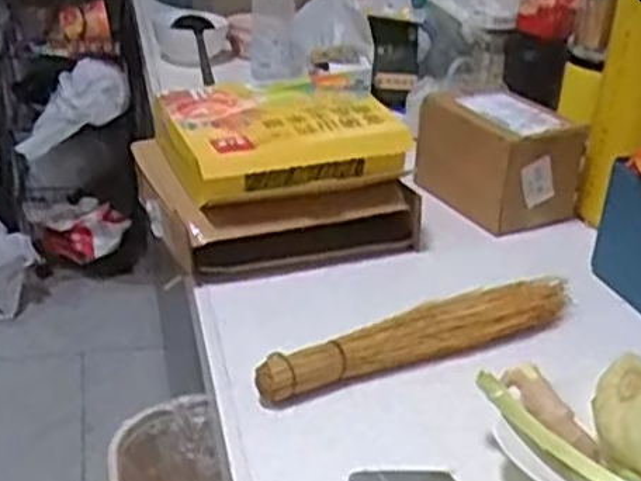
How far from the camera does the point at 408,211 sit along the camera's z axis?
3.370ft

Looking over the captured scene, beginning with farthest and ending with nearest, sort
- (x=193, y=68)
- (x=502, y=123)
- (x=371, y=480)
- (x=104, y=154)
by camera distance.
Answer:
(x=104, y=154) → (x=193, y=68) → (x=502, y=123) → (x=371, y=480)

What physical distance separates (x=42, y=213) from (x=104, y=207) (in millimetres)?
162

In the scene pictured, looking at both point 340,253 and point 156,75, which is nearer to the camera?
point 340,253

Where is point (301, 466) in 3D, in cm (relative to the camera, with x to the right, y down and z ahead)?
(-1.5, 17.5, 71.0)

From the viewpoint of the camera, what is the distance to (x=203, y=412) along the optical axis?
2.719ft

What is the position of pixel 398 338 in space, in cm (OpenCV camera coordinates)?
(7.0, 8.8, 82.4)

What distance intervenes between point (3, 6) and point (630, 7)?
1.794m

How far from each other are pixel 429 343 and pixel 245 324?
187mm

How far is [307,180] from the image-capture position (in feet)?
3.202

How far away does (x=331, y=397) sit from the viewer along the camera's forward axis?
2.559 ft

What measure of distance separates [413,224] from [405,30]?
532mm

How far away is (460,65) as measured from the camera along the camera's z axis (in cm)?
146.7

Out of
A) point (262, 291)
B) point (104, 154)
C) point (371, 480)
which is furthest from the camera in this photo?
point (104, 154)

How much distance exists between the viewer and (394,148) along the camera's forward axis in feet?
3.351

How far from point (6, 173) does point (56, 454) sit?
2.590ft

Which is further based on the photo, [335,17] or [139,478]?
[335,17]

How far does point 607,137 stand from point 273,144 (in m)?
0.405

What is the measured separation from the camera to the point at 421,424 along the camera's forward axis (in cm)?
75.8

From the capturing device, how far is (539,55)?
4.054ft

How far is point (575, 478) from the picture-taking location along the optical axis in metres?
0.695

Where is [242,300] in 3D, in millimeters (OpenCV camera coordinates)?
(-80, 61, 932)
